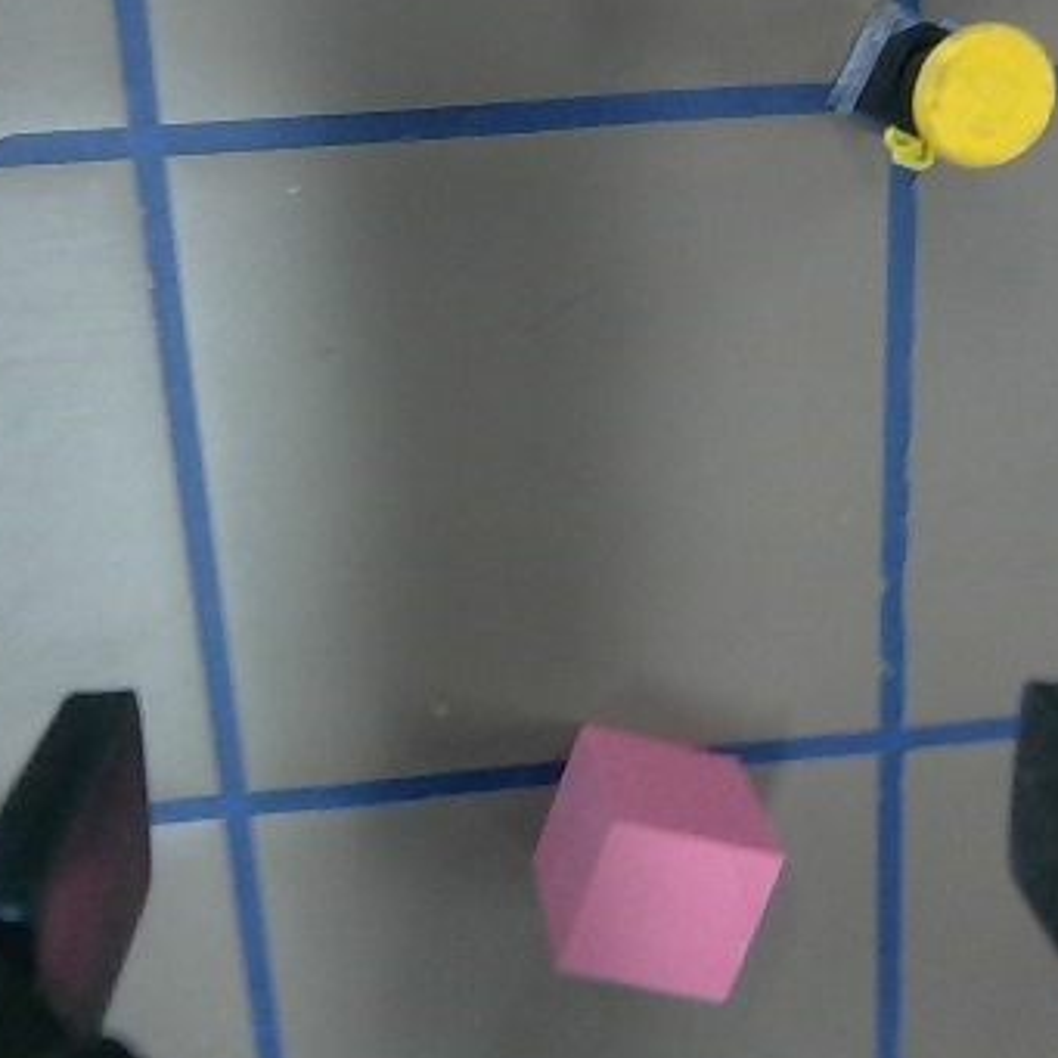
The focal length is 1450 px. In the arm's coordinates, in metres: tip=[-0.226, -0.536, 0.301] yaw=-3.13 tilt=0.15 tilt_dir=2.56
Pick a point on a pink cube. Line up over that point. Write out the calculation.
Pink cube: pixel (659, 860)
Spot straight below the gripper: (411, 203)
Error right in the picture ≈ 0.070 m
Error up in the picture ≈ -0.205 m
Picture right, in the arm's axes = (cos(yaw), sin(yaw)) = (cos(-3.13), sin(-3.13)) = (-1.000, -0.012)
Picture up, in the arm's axes = (-sin(yaw), cos(yaw)) = (0.012, -1.000)
Move = error right · picture right + error up · picture up = 0.070 · (-1.000, -0.012) + (-0.205) · (0.012, -1.000) = (-0.072, 0.204) m
Goal = tip + move = (-0.226, -0.536) + (-0.072, 0.204) = (-0.298, -0.332) m
Length of the move = √((-0.072)² + 0.204²) = 0.216 m
Lined up before moving (within 0.02 m)? 0.216 ≥ 0.02, so no
